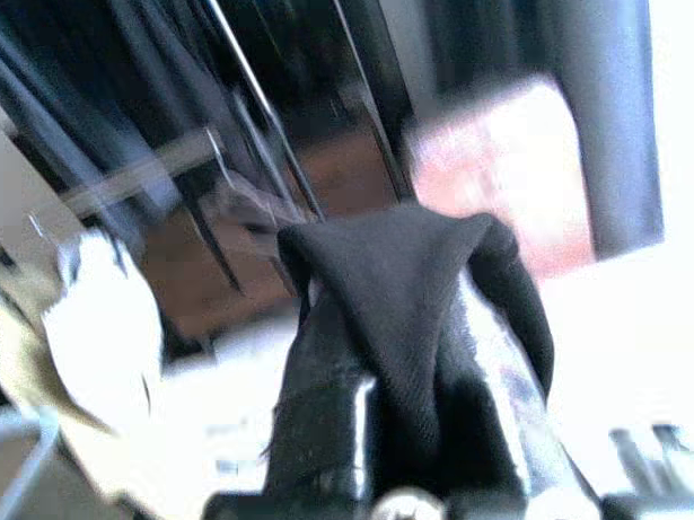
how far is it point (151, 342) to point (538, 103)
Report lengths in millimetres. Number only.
899
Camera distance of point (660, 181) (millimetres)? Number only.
1033
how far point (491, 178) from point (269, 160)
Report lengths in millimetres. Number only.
561
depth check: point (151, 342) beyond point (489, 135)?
No
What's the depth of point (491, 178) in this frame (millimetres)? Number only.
1036
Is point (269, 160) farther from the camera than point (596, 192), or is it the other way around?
point (596, 192)
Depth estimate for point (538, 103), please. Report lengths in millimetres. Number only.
952
